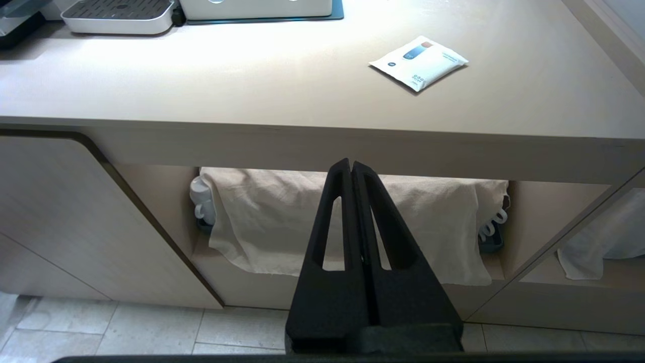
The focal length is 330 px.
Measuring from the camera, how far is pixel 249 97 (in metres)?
0.472

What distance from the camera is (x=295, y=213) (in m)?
0.806

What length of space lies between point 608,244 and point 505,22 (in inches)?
22.65

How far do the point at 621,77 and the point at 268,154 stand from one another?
528 mm

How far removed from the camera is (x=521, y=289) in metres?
0.848

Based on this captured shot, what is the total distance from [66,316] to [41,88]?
1029 mm

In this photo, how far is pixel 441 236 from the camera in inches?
30.66

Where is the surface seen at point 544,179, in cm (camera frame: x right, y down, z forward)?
(33.0, -1.4, 49.3)

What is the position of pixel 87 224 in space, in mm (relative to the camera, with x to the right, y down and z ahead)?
(-500, 75, 700)

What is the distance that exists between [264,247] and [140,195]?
0.329 m

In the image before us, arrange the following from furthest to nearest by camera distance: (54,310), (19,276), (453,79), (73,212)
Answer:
(54,310)
(19,276)
(73,212)
(453,79)

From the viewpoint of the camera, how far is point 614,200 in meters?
0.527

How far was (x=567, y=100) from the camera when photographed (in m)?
0.457

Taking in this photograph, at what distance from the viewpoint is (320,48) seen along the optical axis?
54.7 centimetres

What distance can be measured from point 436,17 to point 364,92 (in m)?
0.270

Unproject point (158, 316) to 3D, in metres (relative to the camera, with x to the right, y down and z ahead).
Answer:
(-0.579, 0.450, 1.165)

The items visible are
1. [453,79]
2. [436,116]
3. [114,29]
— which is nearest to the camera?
[436,116]

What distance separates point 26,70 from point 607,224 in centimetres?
117.7

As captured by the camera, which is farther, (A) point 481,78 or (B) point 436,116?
(A) point 481,78

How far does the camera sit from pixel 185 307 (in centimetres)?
118.3

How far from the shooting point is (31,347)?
1.123 m

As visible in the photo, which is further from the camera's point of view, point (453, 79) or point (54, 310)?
point (54, 310)
